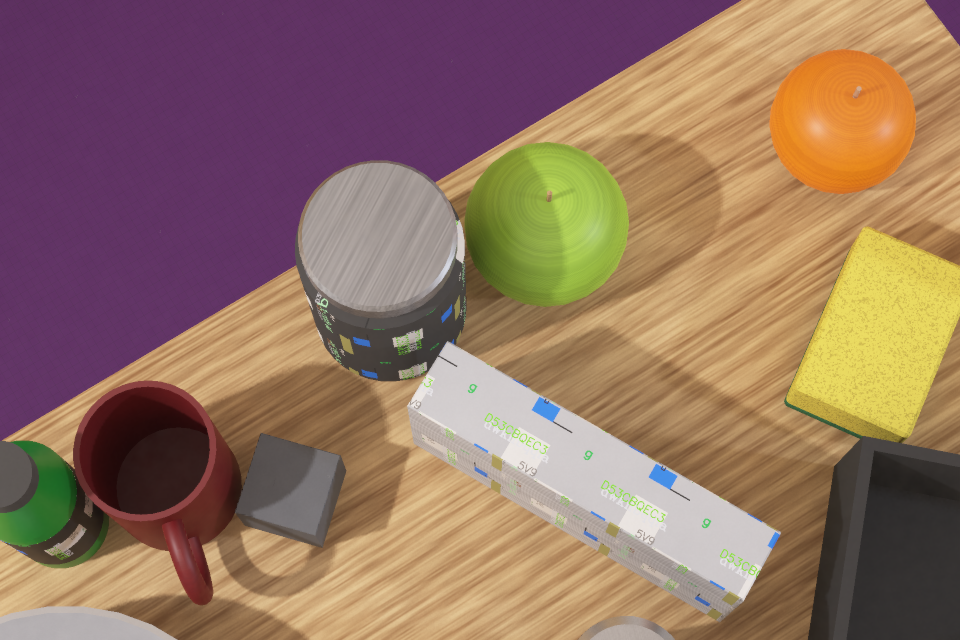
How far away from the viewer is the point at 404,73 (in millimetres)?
2022

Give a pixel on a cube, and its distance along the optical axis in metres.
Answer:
(291,490), 0.899 metres

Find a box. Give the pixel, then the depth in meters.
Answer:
(589,483), 0.852 meters

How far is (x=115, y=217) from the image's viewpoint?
197.8 cm

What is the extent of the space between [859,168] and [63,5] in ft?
4.324

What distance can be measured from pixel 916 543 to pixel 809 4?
300mm

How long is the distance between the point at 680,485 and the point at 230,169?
1220 mm

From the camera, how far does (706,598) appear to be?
34.77 inches

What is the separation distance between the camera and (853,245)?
37.50 inches

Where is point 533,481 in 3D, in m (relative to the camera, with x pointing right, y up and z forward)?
(0.025, -0.075, 0.858)

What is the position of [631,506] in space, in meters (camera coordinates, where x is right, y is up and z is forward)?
(0.070, -0.086, 0.850)

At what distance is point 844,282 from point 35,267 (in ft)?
4.017

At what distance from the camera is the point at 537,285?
0.912 metres

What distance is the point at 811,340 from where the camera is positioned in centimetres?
94.7

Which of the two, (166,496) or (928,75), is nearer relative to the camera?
(166,496)

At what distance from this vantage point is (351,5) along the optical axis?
204.4cm

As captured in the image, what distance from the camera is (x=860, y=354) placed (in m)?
0.920

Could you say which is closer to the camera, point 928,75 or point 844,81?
point 844,81
